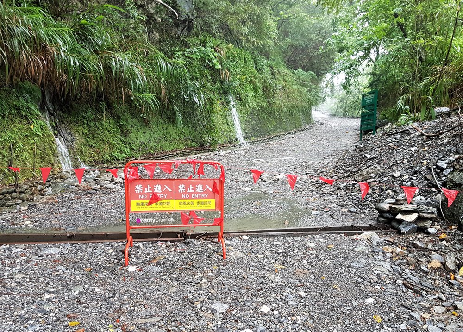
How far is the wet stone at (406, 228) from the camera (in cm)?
333.2
